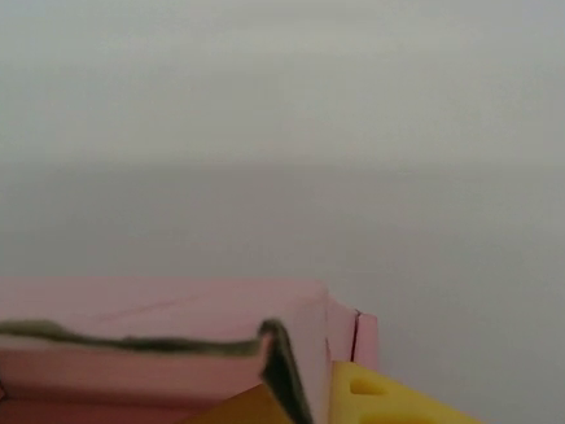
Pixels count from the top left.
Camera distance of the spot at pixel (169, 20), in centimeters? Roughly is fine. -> 30 cm
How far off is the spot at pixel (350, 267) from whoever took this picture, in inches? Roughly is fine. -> 8 in
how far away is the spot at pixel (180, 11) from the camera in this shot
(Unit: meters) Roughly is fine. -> 0.30 m
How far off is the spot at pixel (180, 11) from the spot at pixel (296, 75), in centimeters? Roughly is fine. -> 9 cm
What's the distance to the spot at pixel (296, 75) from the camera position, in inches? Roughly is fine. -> 10 in
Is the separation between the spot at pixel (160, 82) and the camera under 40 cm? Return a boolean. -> true
